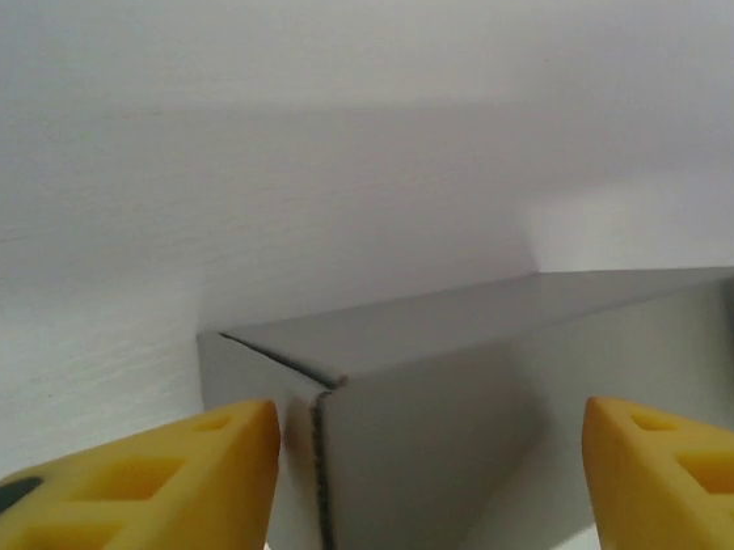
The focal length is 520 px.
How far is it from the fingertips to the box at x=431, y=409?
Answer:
Right now, the box at x=431, y=409 is 0.4 cm from the gripper tips.
